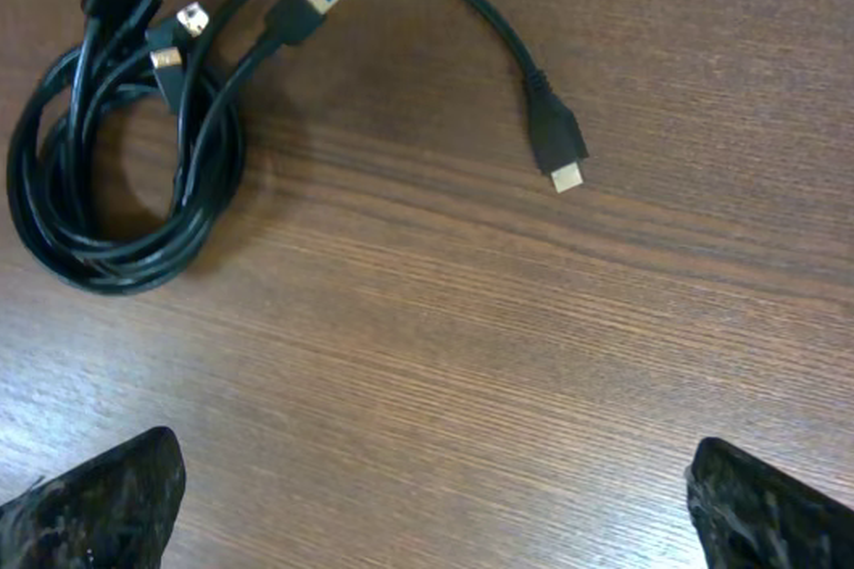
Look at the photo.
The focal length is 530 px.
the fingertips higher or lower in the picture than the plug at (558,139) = Lower.
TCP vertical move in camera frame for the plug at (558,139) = Up.
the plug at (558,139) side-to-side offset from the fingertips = 4.9 cm right.
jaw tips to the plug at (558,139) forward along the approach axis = 15.3 cm.
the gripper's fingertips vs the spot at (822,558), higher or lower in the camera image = Higher.
